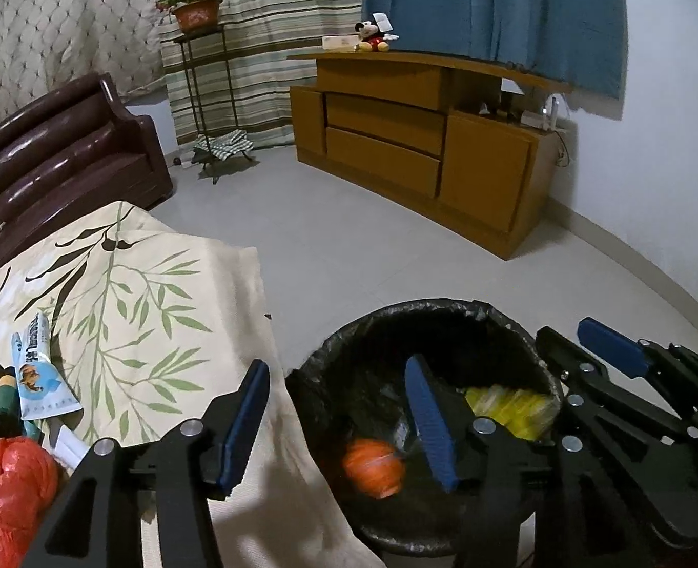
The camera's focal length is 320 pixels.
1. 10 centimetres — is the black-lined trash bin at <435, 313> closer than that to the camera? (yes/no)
no
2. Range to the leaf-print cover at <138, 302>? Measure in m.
approximately 0.188 metres
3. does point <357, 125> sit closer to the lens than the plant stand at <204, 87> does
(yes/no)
yes
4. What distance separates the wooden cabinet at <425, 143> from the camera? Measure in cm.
approximately 111.3 centimetres
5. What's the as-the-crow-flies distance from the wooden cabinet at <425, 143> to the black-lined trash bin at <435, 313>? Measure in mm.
approximately 999 millimetres
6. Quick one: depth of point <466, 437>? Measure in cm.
approximately 7.3 centimetres
